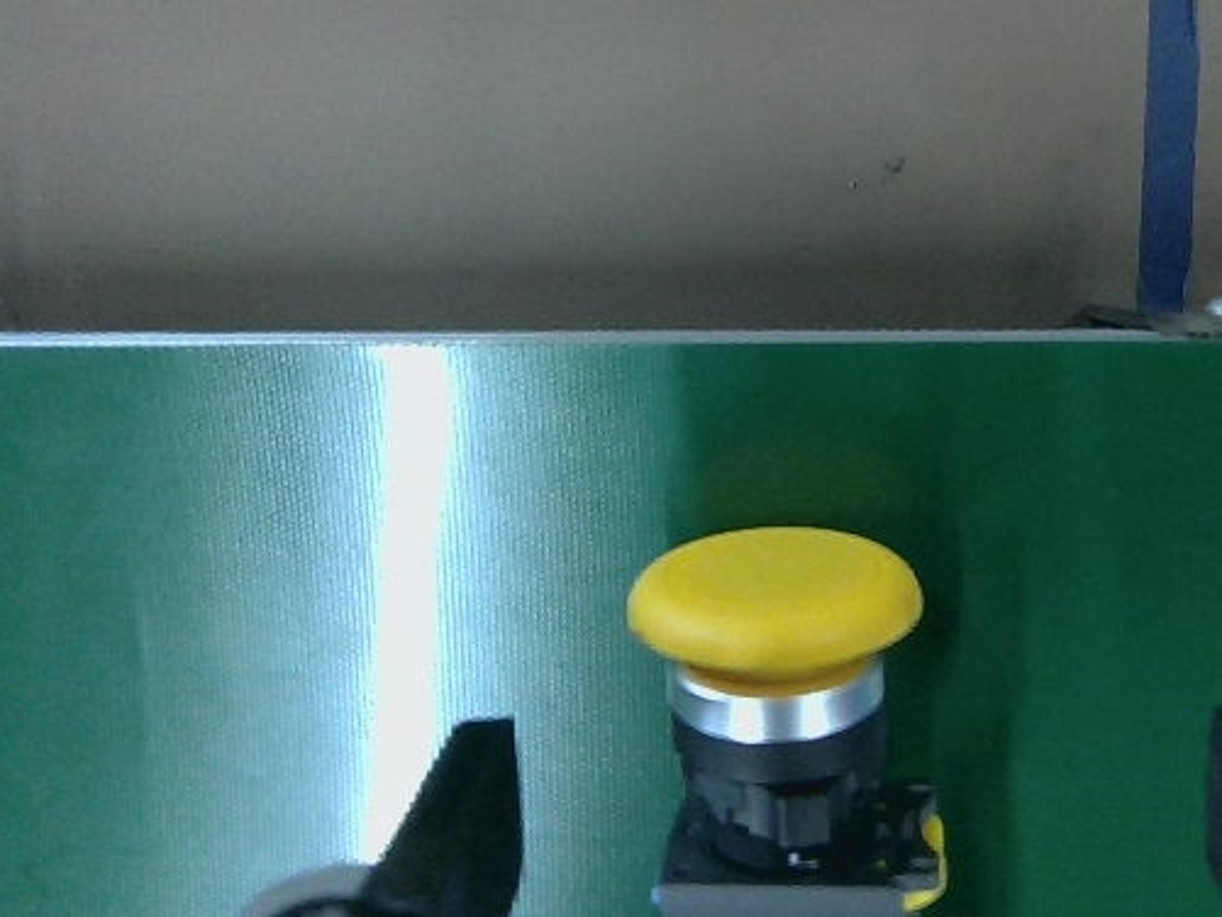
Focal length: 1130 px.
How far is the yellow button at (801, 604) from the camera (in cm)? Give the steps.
Physical size ≈ 4.2 cm
Opposite edges: (628, 604), (920, 604)
Size in pixels = 920 − 628 = 292 px
Distance from the camera = focal length × physical size ÷ size in pixels = 1130 × 4.2 ÷ 292 = 16.3 cm
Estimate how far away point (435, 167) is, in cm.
24.8
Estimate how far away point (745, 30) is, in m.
0.240
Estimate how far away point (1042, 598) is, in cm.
17.2
